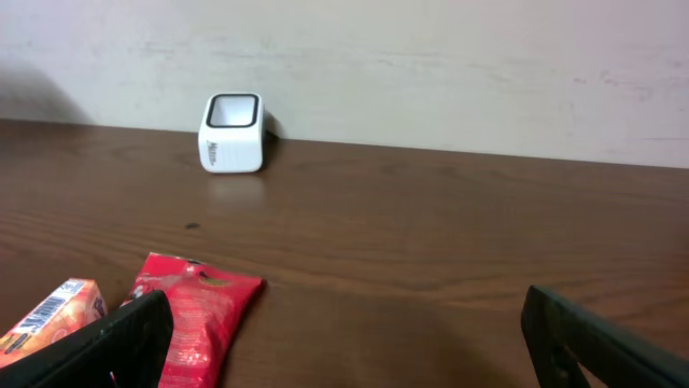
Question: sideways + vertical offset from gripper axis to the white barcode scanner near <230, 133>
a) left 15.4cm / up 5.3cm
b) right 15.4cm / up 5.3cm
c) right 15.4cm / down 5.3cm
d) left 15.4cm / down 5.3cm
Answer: d

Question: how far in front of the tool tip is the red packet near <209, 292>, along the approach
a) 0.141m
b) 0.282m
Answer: a

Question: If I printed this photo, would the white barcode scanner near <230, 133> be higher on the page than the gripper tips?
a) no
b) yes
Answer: b

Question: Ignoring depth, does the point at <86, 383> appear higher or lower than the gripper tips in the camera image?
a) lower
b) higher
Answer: a

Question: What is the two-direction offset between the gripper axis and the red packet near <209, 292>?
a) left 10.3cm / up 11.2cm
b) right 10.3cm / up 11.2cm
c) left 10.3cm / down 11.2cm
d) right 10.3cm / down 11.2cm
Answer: c

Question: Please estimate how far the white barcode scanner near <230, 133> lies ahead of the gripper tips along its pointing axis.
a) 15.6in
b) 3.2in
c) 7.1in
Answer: a

